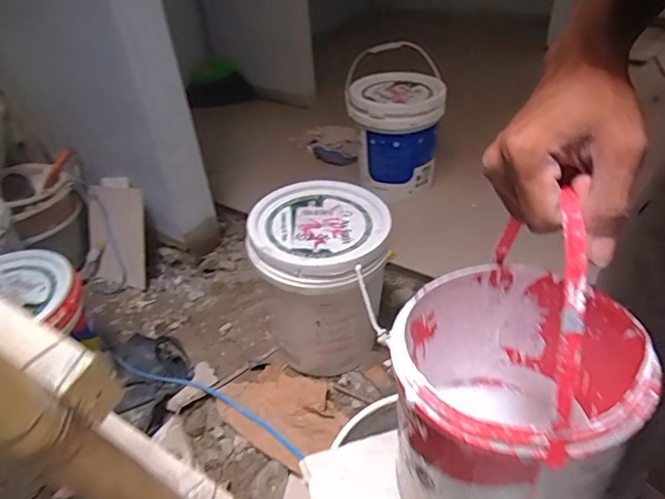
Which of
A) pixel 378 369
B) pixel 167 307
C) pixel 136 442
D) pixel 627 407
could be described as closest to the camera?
pixel 627 407

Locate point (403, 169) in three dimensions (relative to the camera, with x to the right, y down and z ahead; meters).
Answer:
(0.222, -0.250, 1.588)

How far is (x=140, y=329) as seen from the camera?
4.456 feet

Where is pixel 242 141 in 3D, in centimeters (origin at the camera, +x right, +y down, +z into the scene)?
(-36.3, -43.0, 201.1)

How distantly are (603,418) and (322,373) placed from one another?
929mm

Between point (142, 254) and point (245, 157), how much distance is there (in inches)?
24.90

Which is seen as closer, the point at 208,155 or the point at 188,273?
the point at 188,273

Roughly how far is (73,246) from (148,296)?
1.048 feet

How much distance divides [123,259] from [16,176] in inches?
15.38

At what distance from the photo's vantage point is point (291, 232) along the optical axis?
1046 millimetres

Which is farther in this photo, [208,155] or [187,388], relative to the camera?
[208,155]

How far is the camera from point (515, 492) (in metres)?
0.40

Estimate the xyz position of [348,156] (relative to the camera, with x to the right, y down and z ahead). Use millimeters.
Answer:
(58, -356, 1941)

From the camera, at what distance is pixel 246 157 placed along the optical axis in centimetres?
194.9

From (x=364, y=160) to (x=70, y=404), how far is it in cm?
131.7

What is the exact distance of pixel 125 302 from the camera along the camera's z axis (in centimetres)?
144.7

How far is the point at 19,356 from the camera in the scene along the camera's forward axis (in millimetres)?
394

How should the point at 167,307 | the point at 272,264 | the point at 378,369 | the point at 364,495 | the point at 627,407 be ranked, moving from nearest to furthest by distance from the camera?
1. the point at 627,407
2. the point at 364,495
3. the point at 272,264
4. the point at 378,369
5. the point at 167,307

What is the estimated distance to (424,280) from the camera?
1410 mm

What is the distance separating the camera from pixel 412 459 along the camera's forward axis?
403mm

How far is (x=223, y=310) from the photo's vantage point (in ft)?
4.50

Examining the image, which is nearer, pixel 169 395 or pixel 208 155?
pixel 169 395

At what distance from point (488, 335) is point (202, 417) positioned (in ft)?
2.92
